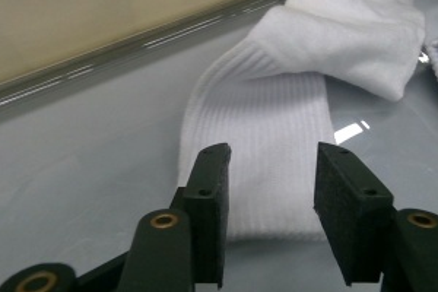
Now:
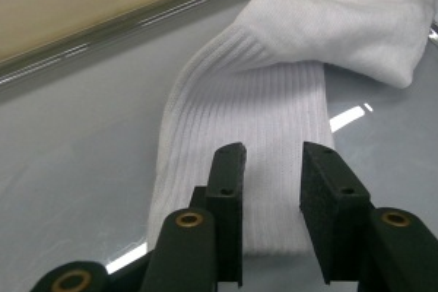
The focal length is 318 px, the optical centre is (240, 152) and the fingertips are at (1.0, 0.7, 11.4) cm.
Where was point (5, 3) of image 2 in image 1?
[38, 23]
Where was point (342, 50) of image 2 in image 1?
[341, 64]
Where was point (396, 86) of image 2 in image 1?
[389, 99]
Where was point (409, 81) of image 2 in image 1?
[401, 94]
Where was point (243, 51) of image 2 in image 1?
[253, 63]
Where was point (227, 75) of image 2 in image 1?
[238, 83]
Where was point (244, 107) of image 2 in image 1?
[255, 111]
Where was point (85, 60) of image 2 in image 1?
[102, 75]
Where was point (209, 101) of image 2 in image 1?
[223, 106]
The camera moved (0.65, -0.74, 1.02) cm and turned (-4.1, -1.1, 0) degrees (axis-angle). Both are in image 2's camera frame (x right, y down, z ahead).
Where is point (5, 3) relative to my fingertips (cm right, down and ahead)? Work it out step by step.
Match in image 1: (38, 23)
Lens distortion: small
Without the rotation = (38, 23) rotated by (4.1, 1.1, 0) degrees = (40, -3)
Disparity in x = 40 - 5 = 35 px
Pixels from centre = 40 - 240 = -200 px
Depth = (focal length · move right - pixels from centre · move ahead) / disparity = (318 · 0.65 - (-200) · 1.02) / 35 = (206.7 - (-204)) / 35 = 410.7 / 35 = 11.7 cm
Right of the camera = (x - centre x) · depth / focal length = (5 - 240) · 11.7 / 318 = -8.6 cm
Down from the camera = (y - centre y) · depth / focal length = (3 - 152) · 11.7 / 318 = -5.5 cm
From the fingertips = (right, down, depth) - fingertips = (-8.6, -5.5, 11.7) - (1.0, 0.7, 11.4) = (-9.6, -6.2, 0.3) cm
Between the fingers? no
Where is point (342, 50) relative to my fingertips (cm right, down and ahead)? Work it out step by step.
Match in image 1: (341, 64)
Lens distortion: small, but the point shifts too little to triangulate reliably
Estimated depth ≈ 13.0 cm
Right of the camera = (x - centre x) · depth / focal length = (342 - 240) · 13.0 / 318 = 4.2 cm
Down from the camera = (y - centre y) · depth / focal length = (50 - 152) · 13.0 / 318 = -4.2 cm
From the fingertips = (right, down, depth) - fingertips = (4.2, -4.2, 13.0) - (1.0, 0.7, 11.4) = (3.2, -4.9, 1.6) cm
Between the fingers? no
